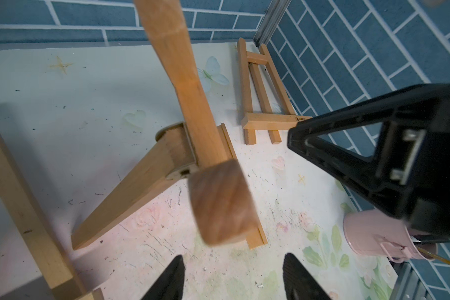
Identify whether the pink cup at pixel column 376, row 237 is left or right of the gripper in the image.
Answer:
right
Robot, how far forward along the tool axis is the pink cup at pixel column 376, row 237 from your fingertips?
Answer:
18.3cm
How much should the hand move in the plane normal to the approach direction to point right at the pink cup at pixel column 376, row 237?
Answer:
right 29.7cm and down 20.1cm
